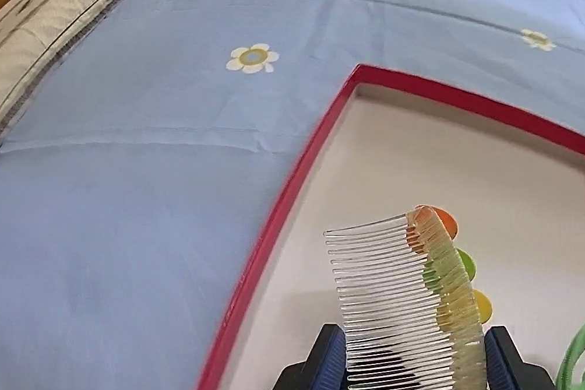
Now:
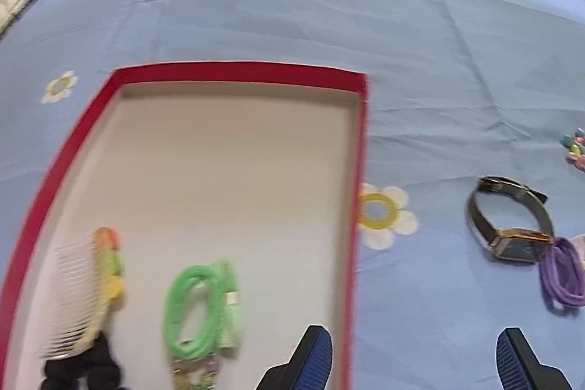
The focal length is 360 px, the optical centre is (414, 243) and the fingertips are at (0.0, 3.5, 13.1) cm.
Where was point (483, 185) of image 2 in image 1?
out of view
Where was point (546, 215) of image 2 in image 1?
out of view
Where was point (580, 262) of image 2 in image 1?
out of view
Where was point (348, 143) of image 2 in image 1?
out of view
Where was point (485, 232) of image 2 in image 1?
out of view
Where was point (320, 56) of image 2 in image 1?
[553, 115]
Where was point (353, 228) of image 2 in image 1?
out of view
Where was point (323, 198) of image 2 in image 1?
out of view
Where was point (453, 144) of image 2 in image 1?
out of view
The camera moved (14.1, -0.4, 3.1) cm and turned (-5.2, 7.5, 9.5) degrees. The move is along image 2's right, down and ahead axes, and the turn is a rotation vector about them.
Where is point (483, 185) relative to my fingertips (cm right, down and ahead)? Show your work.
In image 1: out of view, so can't triangulate
Estimated depth: about 23.6 cm
Right of the camera: about 4.7 cm
Down from the camera: about -3.9 cm
From the fingertips = (right, down, depth) - fingertips = (4.7, -3.9, 23.6) - (0.0, 3.5, 13.1) = (4.7, -7.4, 10.5) cm
Between the fingers? no
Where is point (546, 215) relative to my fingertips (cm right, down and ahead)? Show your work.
In image 1: out of view, so can't triangulate
Estimated depth: about 23.2 cm
Right of the camera: about 9.0 cm
Down from the camera: about -1.8 cm
From the fingertips = (right, down, depth) - fingertips = (9.0, -1.8, 23.2) - (0.0, 3.5, 13.1) = (9.0, -5.3, 10.1) cm
Between the fingers? no
